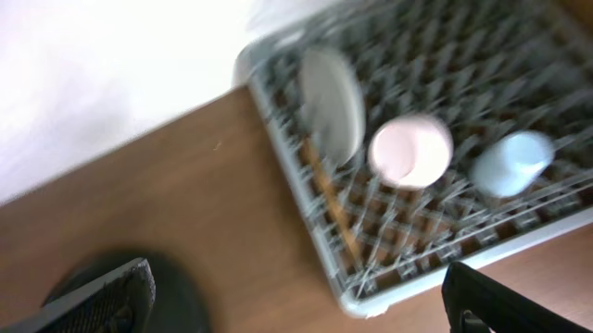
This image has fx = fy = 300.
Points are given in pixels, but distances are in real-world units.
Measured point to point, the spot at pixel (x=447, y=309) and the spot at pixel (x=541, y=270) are 50.4 centimeters apart.
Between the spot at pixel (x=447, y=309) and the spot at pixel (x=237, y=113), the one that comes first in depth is the spot at pixel (x=447, y=309).
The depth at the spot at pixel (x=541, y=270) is 45.5 centimeters.
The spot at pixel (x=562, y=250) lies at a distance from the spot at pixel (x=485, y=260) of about 12.2 centimeters.
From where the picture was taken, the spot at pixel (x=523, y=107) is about 52.2 centimeters away.
